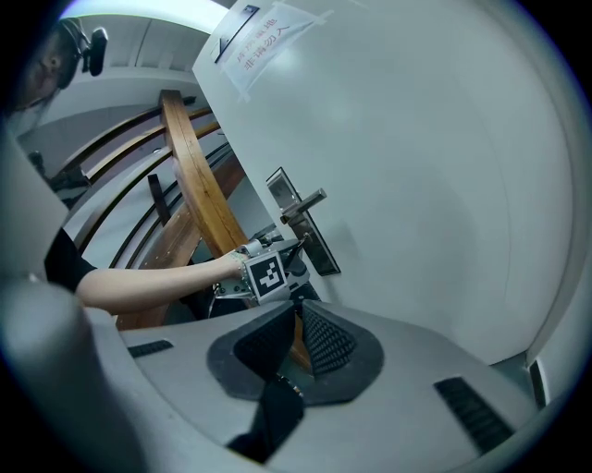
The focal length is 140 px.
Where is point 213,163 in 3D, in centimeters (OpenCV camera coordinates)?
(-158.8, -137.6, 226.2)

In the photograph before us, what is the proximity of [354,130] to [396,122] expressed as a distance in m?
0.084

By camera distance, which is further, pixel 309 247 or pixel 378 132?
pixel 309 247

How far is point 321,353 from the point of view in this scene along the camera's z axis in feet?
0.251

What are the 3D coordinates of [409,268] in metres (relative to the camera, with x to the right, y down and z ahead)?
(0.271, 0.080, 0.279)

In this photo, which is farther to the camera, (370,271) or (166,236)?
(166,236)

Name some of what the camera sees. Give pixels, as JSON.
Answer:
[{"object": "paper notice", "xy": [269, 32]}]

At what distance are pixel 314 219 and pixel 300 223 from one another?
0.041m

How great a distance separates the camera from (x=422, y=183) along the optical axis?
20.7 centimetres

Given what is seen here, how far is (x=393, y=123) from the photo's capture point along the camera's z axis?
19.0 cm

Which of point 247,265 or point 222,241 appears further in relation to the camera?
point 222,241

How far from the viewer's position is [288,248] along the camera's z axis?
0.992ft

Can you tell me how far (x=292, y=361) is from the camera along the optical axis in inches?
28.83

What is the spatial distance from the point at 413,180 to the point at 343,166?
0.482 ft

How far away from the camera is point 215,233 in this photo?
58.8 cm

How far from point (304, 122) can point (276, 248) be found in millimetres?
298

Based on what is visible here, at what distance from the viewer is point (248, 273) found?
17.6 centimetres

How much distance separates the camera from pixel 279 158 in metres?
0.347
